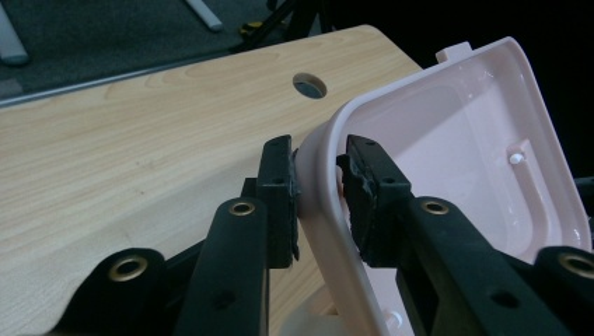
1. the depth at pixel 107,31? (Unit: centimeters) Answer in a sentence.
The camera is 126.4 cm from pixel 107,31.
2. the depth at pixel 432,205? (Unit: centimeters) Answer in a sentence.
The camera is 7.8 cm from pixel 432,205.
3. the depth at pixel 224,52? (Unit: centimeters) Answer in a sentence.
The camera is 143.5 cm from pixel 224,52.
